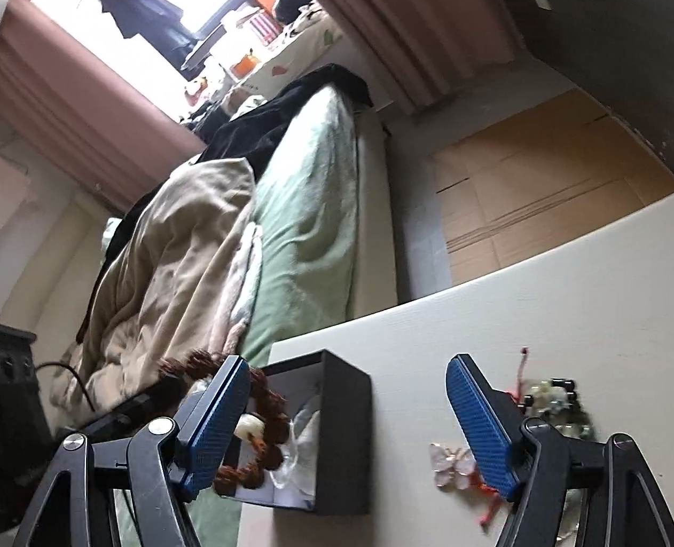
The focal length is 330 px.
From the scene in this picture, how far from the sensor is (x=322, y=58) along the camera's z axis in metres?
1.29

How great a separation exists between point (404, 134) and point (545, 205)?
0.84 m

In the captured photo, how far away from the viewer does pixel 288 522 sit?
21.8cm

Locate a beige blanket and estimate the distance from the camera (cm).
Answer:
[171, 261], 57.2 cm

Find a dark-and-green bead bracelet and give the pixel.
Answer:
(555, 399)

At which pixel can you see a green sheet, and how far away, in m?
(310,229), 0.570 m

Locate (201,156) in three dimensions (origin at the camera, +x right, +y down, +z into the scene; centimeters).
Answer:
(-51.9, -44.6, 112.8)

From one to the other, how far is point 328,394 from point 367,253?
1.677ft

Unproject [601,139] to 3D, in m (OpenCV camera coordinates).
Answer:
(0.763, -0.393, 0.665)

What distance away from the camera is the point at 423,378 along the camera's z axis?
0.751 ft

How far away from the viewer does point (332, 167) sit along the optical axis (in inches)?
29.04

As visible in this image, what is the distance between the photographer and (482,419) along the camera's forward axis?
7.6 cm

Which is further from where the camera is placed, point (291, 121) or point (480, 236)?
point (291, 121)

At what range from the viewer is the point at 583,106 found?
0.76m

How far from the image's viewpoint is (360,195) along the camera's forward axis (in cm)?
80.1

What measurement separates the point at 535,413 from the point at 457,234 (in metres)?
0.78

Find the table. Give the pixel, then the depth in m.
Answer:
(609, 293), 0.161 m

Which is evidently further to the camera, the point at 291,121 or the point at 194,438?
the point at 291,121

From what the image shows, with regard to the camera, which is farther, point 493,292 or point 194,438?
point 493,292

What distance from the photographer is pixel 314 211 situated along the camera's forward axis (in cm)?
60.0

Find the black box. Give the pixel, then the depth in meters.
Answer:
(342, 421), 0.209 meters

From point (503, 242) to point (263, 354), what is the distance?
0.66 m
